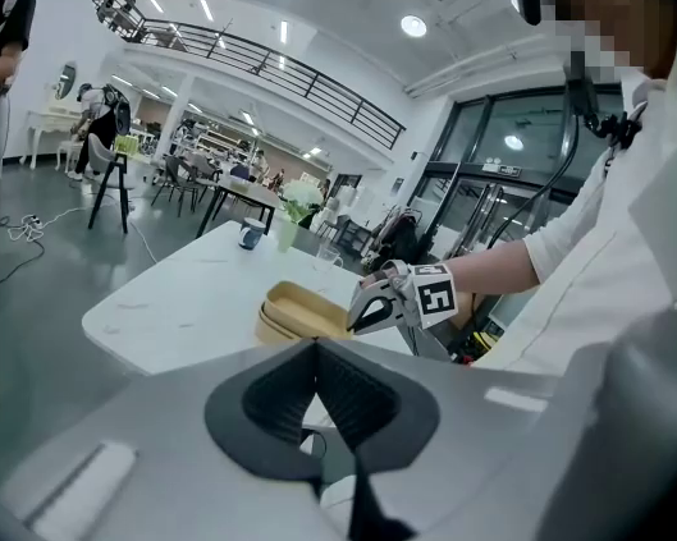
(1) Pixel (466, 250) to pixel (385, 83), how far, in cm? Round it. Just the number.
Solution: 357
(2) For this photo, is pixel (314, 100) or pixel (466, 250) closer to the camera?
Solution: pixel (466, 250)
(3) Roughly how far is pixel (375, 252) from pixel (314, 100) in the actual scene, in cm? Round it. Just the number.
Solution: 309
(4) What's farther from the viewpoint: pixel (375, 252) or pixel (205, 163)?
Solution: pixel (375, 252)
